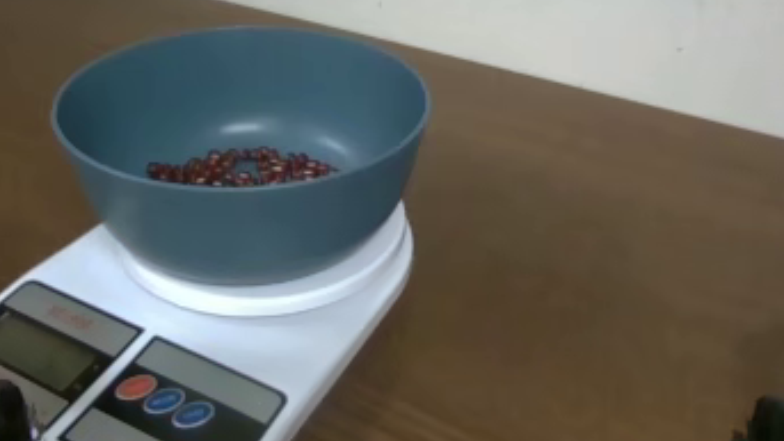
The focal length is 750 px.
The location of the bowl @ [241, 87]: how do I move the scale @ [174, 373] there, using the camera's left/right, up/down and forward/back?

right 0.4 centimeters / up 12.6 centimeters / forward 11.4 centimeters

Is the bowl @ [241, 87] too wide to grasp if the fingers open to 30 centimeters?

no

